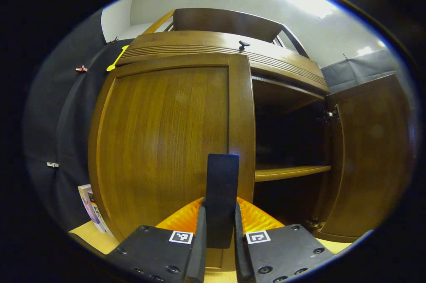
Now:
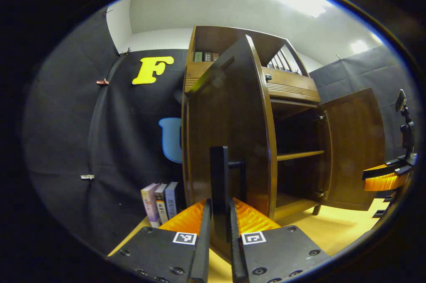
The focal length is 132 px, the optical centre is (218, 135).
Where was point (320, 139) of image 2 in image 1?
[326, 149]
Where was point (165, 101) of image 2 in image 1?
hidden
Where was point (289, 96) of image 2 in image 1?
[279, 72]
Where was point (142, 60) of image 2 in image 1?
[123, 47]
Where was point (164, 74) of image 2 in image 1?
hidden
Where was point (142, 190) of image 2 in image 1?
[79, 188]
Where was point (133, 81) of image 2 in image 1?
[108, 68]
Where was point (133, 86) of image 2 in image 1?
[107, 73]
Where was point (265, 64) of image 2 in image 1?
hidden
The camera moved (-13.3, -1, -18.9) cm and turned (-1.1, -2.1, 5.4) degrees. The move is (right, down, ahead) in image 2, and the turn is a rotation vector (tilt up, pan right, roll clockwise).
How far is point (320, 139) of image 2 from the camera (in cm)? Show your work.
Match in image 1: (326, 149)
Lens distortion: too large to triangulate
Depth by eye ≈ 45.8 cm
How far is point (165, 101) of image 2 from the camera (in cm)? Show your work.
Match in image 1: hidden, so can't triangulate
Depth by eye ≈ 79.1 cm
